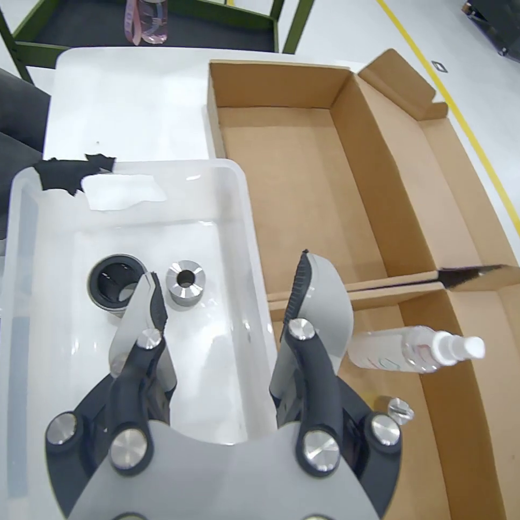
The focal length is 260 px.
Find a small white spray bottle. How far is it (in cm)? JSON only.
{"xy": [405, 349], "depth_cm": 21.4}
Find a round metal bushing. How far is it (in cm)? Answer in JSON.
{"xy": [186, 284], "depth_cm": 26.2}
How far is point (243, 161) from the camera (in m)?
0.359
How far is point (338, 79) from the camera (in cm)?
36.7
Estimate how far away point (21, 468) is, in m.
0.168
